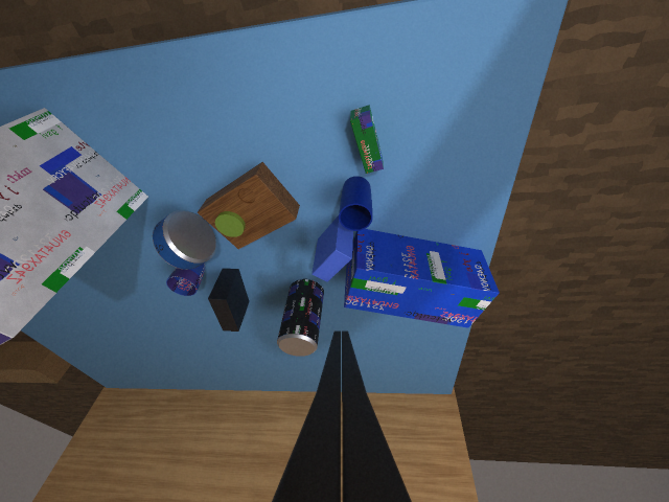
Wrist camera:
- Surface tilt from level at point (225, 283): 90 deg
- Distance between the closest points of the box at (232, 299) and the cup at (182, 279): 0.025 meters
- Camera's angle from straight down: 43 deg
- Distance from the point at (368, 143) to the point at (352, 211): 0.098 meters
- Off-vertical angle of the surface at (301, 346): 90 deg
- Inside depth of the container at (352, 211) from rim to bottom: 0.065 meters
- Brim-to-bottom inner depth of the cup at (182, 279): 0.046 meters
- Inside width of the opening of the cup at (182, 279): 0.048 meters
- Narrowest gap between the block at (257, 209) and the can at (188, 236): 0.029 meters
